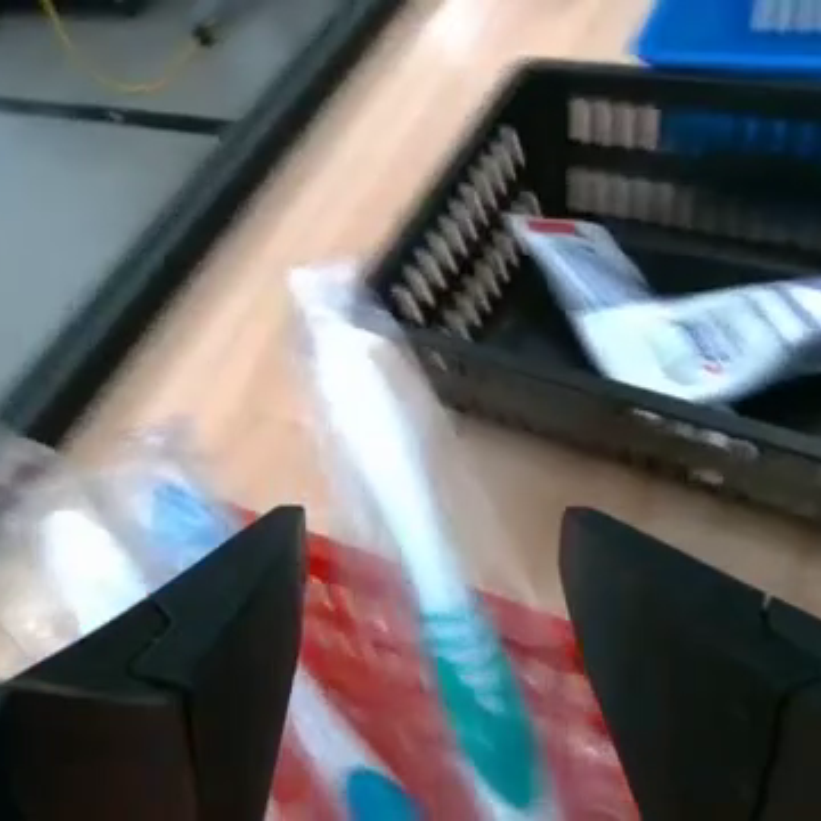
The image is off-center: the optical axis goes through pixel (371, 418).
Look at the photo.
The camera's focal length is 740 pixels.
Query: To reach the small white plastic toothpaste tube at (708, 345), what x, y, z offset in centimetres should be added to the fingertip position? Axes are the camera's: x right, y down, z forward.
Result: (7.2, -3.7, 6.9)
